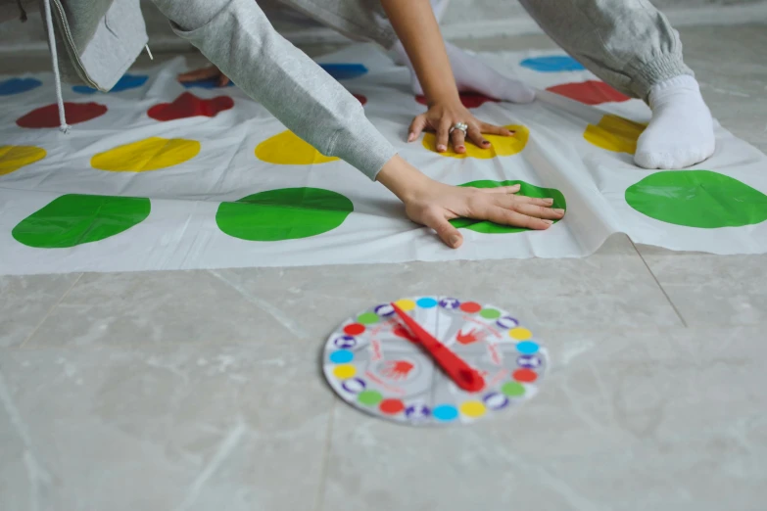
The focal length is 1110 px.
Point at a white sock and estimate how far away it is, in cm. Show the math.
Position in the image: (474, 76)
Endpoints: (395, 52), (534, 95)
Apparent size = √((534 - 395)² + (95 - 52)²) = 145 px
Real size ≈ 27.0 cm
Depth = focal length × real size / apparent size = 1110 × 27.0 / 145 = 206.7 cm
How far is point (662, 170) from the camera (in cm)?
168.5
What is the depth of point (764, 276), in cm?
140.3
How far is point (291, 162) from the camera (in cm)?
179.6
